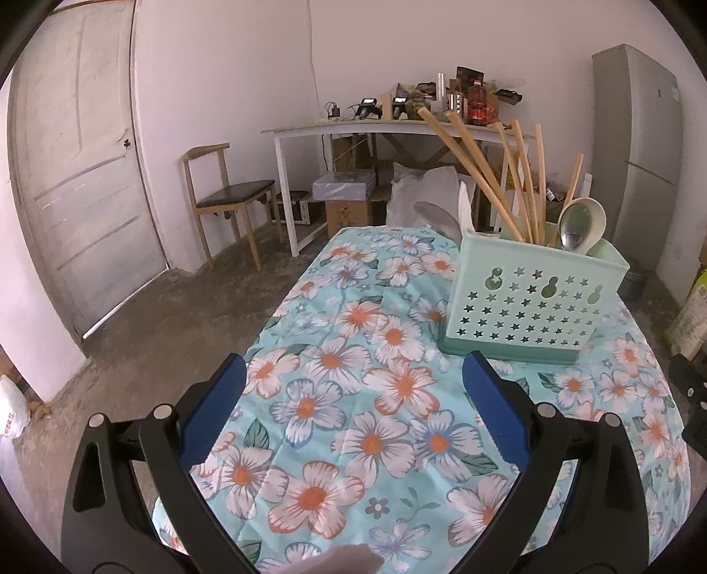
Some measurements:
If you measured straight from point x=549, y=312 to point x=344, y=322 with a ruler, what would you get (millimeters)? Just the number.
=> 224
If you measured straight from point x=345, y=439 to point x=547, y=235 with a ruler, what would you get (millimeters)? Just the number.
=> 275
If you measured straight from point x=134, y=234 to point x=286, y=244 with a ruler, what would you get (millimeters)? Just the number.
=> 995
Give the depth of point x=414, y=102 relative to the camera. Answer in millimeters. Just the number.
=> 1109
